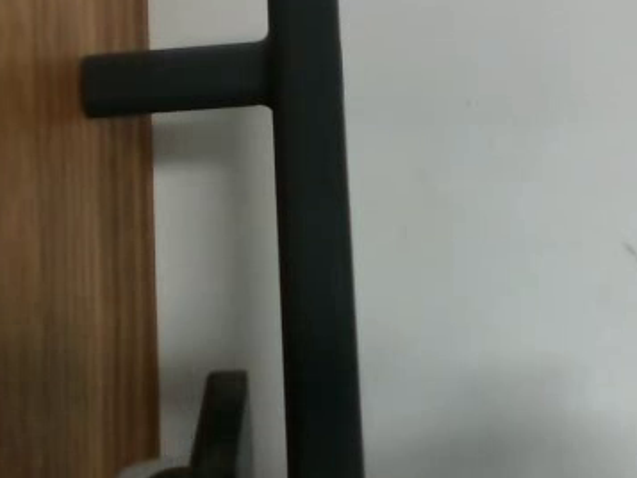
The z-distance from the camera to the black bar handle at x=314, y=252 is 21.0 centimetres.
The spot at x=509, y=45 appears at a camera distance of 28.8 centimetres.
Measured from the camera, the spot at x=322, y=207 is 21.2 centimetres away.
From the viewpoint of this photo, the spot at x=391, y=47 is 29.2 centimetres away.
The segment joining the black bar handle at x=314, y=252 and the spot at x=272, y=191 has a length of 8.1 centimetres.
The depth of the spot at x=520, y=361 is 27.2 centimetres.
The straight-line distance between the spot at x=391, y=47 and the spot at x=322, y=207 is 9.4 centimetres.
